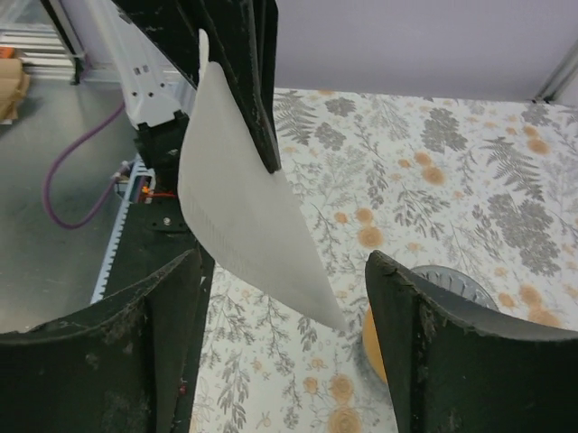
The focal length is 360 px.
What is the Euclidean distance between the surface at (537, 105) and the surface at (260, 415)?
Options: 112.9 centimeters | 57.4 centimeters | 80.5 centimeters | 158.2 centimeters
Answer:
80.5 centimeters
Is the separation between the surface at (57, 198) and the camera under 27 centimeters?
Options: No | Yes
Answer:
No
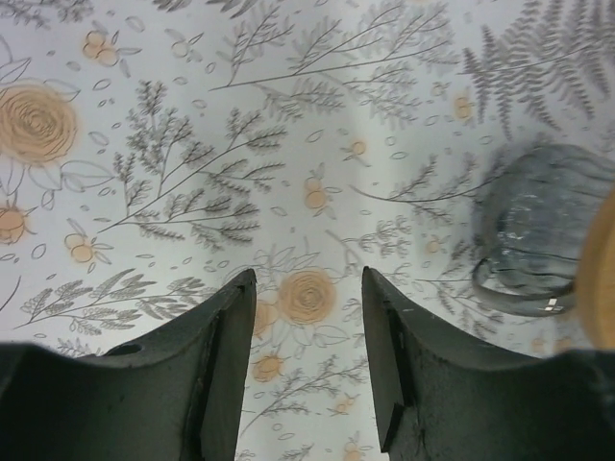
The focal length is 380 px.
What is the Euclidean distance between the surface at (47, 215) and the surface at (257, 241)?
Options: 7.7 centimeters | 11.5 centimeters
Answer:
11.5 centimeters
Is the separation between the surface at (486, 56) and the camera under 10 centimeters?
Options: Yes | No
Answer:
No
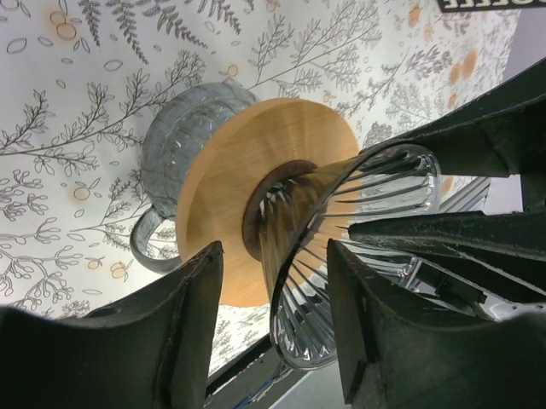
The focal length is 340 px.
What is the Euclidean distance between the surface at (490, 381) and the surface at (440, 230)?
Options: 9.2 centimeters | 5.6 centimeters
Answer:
9.2 centimeters
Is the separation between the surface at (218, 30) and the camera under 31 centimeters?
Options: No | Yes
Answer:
Yes
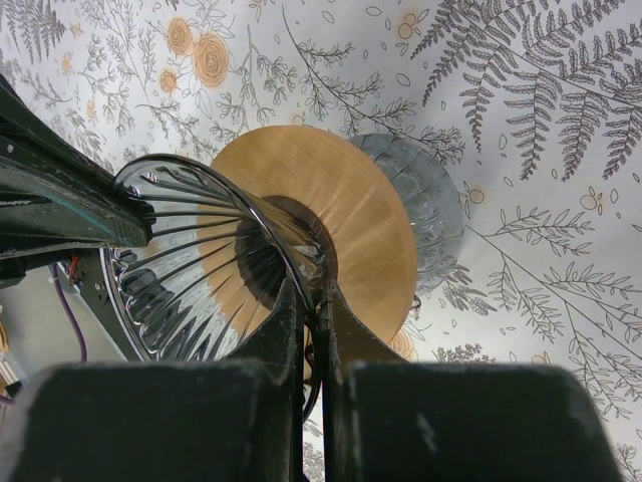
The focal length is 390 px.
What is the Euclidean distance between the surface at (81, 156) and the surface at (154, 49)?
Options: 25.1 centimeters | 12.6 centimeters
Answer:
25.1 centimeters
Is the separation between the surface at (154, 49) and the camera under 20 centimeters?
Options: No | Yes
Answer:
No
